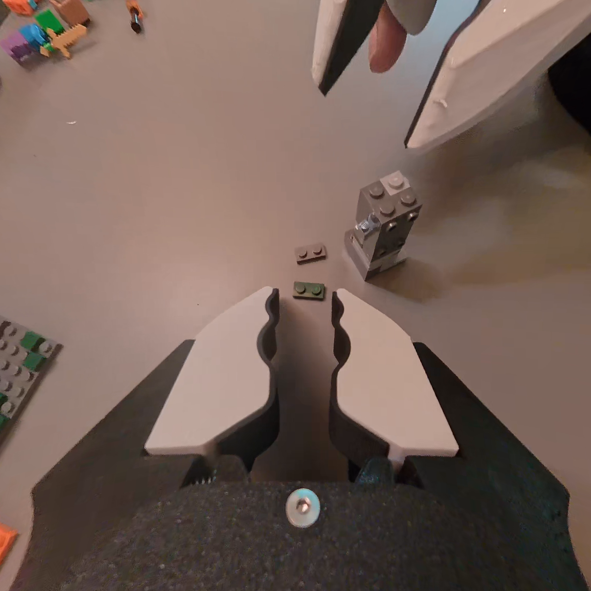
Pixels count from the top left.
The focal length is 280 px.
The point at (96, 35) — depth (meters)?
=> Estimated at 0.235 m.
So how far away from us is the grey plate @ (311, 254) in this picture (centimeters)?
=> 15.5 cm or so.
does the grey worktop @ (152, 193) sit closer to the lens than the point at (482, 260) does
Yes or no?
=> No.
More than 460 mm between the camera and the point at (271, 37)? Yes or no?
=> No.
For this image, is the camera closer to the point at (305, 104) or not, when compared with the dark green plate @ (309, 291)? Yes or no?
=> No.
